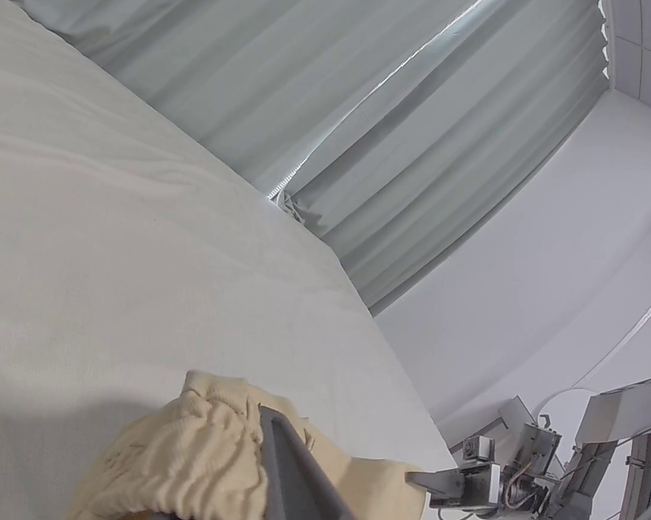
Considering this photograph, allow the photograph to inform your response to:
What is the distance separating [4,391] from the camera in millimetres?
129

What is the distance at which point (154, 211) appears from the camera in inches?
18.10

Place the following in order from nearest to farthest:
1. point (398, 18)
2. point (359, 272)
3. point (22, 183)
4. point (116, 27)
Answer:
1. point (22, 183)
2. point (116, 27)
3. point (398, 18)
4. point (359, 272)

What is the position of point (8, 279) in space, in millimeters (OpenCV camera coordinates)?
(-261, 20, 174)

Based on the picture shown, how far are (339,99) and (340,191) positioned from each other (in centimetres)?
44.0

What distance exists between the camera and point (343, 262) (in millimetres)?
1917

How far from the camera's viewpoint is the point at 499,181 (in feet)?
6.481

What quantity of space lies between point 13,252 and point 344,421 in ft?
1.803

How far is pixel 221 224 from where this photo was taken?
0.673 m

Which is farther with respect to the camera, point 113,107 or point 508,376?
point 508,376

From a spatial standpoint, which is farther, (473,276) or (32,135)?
(473,276)

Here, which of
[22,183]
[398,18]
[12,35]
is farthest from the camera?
[398,18]

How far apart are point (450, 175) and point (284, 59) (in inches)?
46.05

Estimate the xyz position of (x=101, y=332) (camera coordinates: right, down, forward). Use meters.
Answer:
(-0.204, 0.071, 0.237)

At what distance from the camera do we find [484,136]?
1676 millimetres

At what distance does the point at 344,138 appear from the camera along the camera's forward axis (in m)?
1.341

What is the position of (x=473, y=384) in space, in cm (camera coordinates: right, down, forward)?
(106.9, 85.6, 209.7)

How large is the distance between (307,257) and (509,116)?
1.496 meters

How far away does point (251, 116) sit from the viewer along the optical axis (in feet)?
3.630

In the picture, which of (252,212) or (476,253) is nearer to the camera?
(252,212)

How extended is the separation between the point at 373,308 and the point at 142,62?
206.1 cm

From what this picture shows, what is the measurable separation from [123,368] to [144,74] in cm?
102.8

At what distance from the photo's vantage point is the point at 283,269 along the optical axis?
2.670 ft
